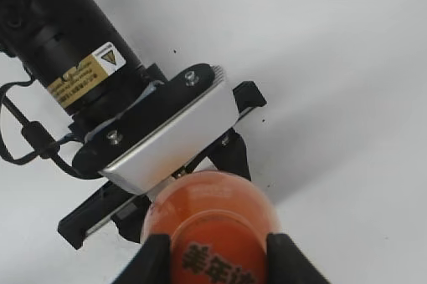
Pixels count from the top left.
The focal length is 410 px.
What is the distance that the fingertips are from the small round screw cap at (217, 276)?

Close to 0.009 m.

